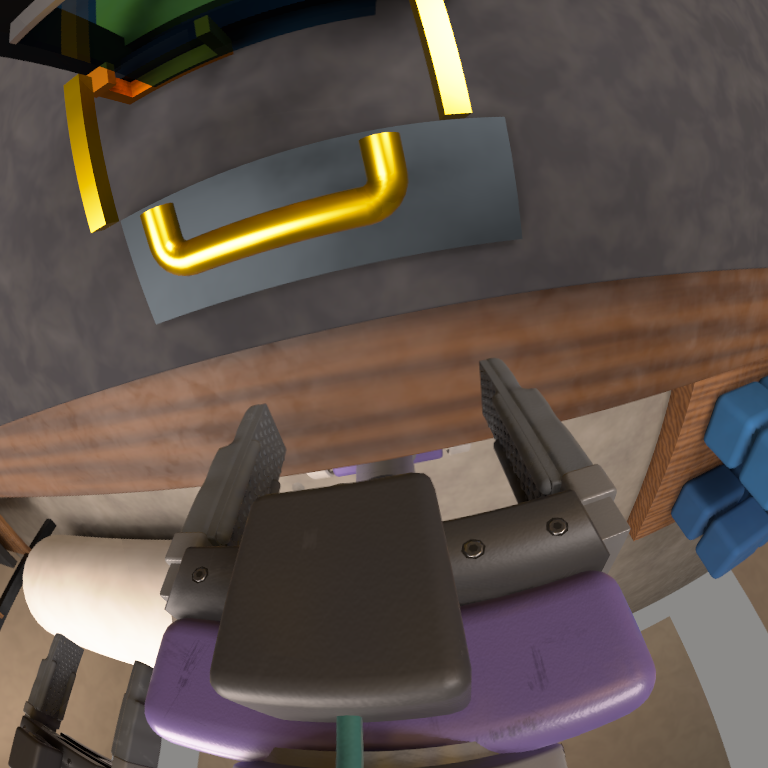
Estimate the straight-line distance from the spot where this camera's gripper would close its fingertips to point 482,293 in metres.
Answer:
0.175

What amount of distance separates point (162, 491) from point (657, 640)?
7.784 m

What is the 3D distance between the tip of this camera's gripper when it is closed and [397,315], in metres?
0.168

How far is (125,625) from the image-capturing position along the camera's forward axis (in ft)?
3.698

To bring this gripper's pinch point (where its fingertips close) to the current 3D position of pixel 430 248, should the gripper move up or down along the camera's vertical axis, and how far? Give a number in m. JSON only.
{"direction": "up", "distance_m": 0.114}

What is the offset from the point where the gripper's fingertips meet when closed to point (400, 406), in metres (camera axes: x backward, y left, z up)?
(-0.198, -0.020, -0.012)

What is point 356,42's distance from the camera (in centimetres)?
17.7

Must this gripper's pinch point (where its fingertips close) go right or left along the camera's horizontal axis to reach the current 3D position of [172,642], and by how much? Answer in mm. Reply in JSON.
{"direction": "left", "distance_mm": 40}

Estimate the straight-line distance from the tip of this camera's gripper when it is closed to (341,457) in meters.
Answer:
0.242

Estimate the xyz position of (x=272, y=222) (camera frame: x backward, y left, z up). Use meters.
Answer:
(-0.135, 0.047, 0.069)

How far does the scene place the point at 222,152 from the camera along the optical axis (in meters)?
0.214

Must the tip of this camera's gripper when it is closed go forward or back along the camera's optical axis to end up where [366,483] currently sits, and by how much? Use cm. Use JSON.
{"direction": "back", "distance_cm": 10.3}

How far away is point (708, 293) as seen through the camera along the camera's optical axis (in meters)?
0.302

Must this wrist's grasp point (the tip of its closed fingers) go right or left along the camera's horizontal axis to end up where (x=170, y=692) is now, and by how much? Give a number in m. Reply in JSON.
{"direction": "left", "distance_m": 0.036}

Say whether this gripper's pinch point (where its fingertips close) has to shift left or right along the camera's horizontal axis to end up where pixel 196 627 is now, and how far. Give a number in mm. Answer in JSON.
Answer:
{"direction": "left", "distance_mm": 35}

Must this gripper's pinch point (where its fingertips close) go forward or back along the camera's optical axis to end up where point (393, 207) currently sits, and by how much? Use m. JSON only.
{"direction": "back", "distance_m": 0.020}

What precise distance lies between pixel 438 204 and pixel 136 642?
2075mm

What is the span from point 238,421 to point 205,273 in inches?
6.55

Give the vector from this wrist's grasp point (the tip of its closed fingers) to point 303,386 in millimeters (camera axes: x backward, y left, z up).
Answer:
(-181, 75, 8)

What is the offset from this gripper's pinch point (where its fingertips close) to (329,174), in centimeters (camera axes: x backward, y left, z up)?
(-6.5, 3.6, 16.2)
